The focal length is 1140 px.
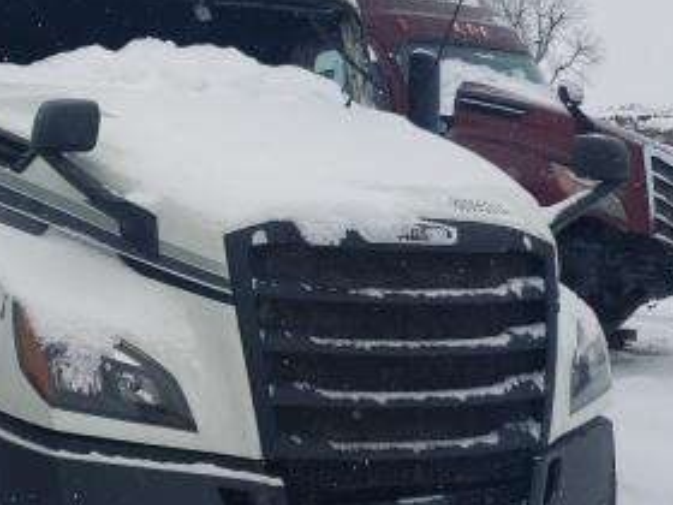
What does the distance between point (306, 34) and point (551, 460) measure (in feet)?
8.22

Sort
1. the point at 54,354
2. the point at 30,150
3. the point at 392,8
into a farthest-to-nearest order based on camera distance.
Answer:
the point at 392,8 → the point at 30,150 → the point at 54,354

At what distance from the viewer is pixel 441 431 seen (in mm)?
3693

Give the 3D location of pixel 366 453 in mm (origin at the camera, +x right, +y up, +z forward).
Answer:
(86, -607, 3519)

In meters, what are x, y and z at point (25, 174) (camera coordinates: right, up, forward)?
(-1.11, 0.28, 4.00)

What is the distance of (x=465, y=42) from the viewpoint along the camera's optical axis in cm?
1011

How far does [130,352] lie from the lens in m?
3.34

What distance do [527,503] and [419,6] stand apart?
22.7 feet

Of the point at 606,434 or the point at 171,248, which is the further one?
the point at 606,434

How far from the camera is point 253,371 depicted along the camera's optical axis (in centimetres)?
340

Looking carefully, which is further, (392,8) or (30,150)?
(392,8)

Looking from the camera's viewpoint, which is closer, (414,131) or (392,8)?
(414,131)

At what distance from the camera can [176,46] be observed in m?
4.93

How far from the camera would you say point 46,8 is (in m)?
4.78

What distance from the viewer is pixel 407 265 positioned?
3.63 meters

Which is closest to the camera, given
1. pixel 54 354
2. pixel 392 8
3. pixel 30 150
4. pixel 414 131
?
pixel 54 354

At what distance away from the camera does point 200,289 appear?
3.46 m

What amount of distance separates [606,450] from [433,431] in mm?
857

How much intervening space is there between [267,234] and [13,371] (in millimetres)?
870

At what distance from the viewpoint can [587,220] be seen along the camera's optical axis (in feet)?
30.9

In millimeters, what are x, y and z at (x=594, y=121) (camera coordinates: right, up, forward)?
(2098, 1080, 9662)

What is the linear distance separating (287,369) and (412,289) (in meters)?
0.48

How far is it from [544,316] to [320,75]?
6.16ft
